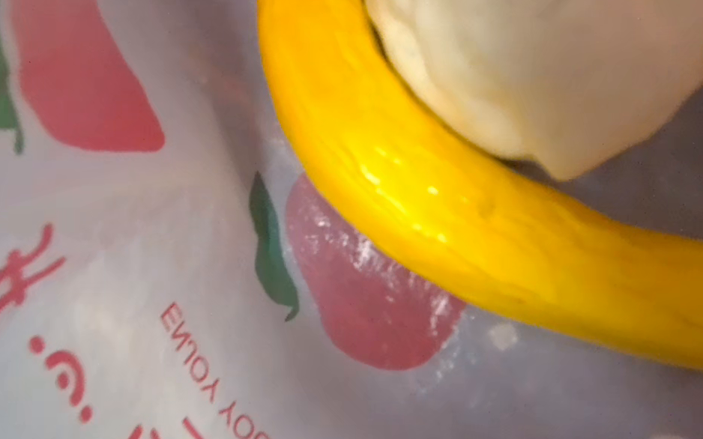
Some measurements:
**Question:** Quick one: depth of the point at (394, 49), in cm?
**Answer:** Looks like 12.0 cm.

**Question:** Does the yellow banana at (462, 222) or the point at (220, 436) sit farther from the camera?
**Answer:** The point at (220, 436) is further.

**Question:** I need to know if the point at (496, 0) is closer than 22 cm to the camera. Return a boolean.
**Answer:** true

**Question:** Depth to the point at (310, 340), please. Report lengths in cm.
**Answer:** Maybe 14.3 cm.

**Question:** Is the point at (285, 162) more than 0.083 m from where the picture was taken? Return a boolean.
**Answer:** true

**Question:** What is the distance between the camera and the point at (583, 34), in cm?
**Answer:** Around 10.6 cm.

